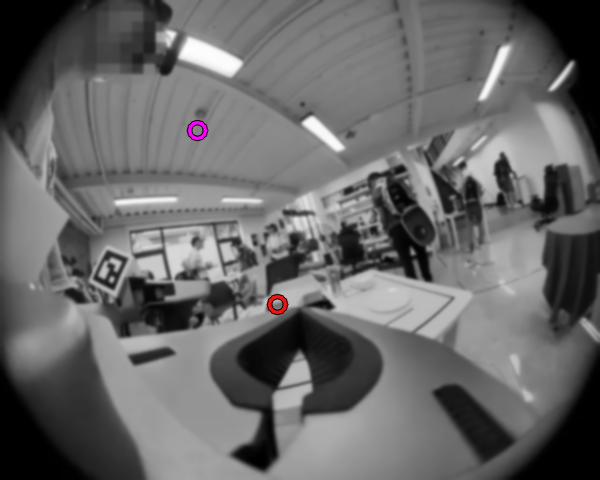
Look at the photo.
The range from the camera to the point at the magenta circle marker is 1.39 m.
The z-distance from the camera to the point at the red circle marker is 0.36 m.
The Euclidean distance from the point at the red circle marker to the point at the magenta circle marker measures 2.34 m.
